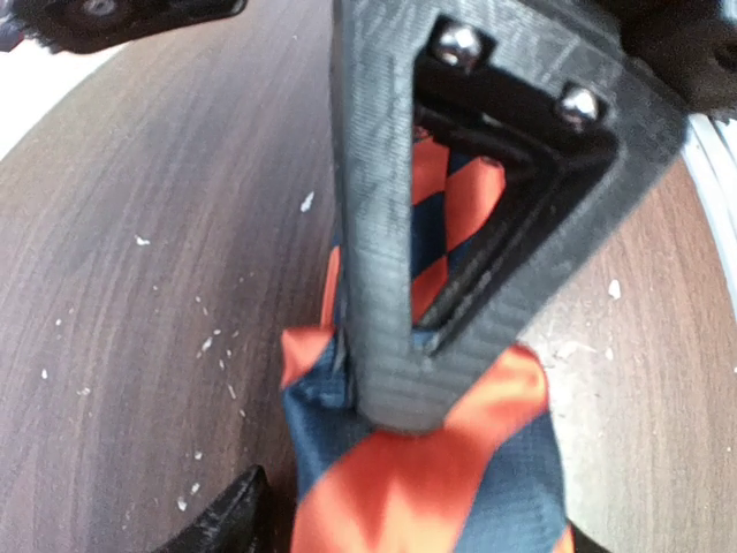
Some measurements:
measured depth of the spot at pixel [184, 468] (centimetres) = 9.8
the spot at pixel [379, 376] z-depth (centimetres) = 6.3
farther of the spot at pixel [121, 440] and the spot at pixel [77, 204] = spot at pixel [77, 204]
